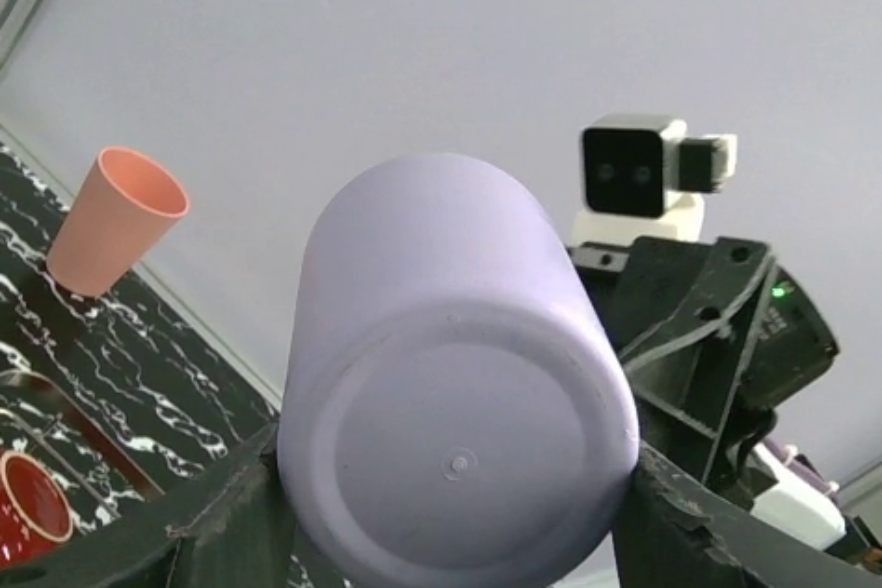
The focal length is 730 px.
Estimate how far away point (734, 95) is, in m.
0.71
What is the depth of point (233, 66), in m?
0.79
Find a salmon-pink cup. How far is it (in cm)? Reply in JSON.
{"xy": [129, 201], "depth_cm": 62.5}
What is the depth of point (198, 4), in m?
0.77
